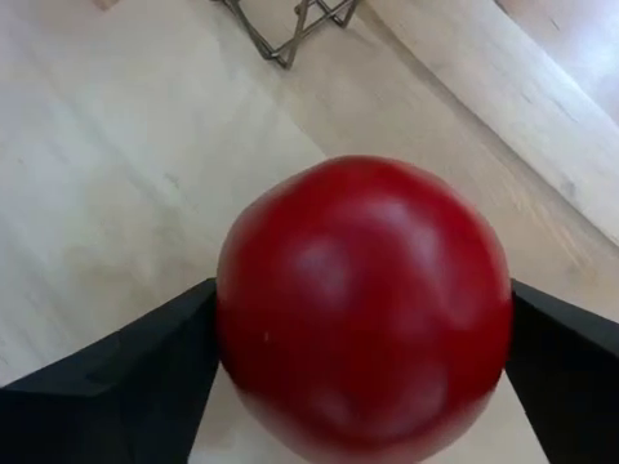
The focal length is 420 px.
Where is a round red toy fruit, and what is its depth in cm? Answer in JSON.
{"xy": [363, 316], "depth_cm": 7.4}
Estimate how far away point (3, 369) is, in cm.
11.9
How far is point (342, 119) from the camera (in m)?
0.141
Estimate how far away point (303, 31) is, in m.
0.145
